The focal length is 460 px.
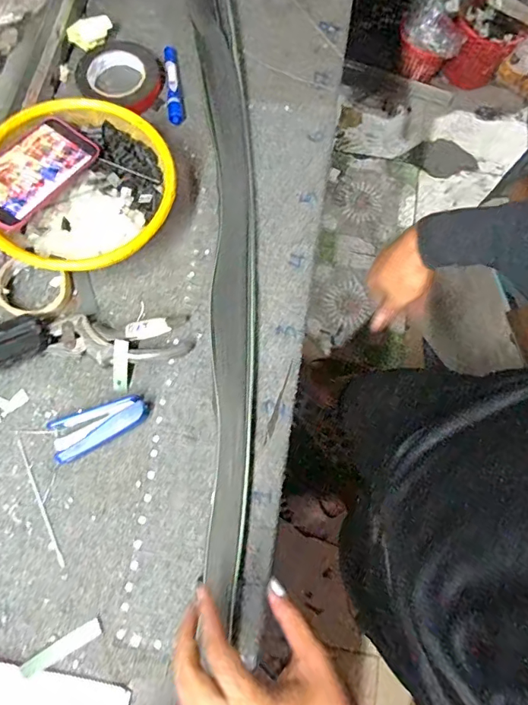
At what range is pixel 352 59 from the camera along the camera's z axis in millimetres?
1677

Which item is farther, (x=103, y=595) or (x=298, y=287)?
(x=298, y=287)

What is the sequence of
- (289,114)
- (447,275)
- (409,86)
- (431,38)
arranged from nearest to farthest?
(289,114)
(447,275)
(431,38)
(409,86)

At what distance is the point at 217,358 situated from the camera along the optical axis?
1.917 feet

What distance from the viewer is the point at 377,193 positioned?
5.589ft

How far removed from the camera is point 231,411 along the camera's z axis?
22.54 inches

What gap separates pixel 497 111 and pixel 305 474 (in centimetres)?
159.6

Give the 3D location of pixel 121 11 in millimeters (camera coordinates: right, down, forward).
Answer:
(-224, -536, 674)

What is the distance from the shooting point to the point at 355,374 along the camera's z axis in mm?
1504

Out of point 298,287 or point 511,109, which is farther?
point 511,109

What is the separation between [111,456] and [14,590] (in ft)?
0.546

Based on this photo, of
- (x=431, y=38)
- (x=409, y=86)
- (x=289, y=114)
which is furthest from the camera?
(x=409, y=86)

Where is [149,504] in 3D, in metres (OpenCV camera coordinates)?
(-0.132, 0.172, 0.545)

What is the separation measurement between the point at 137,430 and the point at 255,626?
251mm

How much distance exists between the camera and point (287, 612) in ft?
1.350

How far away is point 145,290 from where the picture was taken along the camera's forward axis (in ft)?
1.974

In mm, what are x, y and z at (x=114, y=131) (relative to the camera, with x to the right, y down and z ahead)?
(-199, -295, 587)

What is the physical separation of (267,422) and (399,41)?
1712 millimetres

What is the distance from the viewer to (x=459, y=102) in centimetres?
177.4

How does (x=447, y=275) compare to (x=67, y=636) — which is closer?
(x=67, y=636)

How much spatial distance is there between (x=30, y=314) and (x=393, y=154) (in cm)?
159.3

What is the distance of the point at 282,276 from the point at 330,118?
26.9 centimetres

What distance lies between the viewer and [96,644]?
0.511 meters
